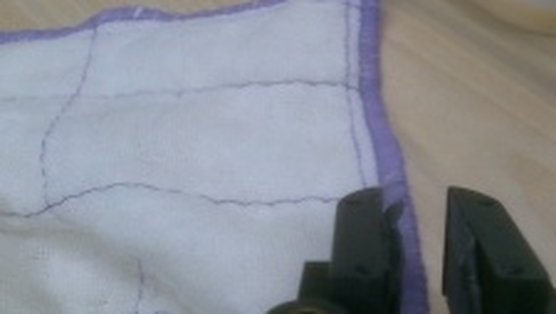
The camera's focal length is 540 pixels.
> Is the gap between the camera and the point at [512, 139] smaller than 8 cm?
no
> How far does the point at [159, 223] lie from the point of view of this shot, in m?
0.140 m
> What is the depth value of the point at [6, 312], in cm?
14.0 cm
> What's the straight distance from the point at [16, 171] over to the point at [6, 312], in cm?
4.4 cm
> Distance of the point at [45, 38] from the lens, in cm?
20.5 cm
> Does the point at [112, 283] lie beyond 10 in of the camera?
no
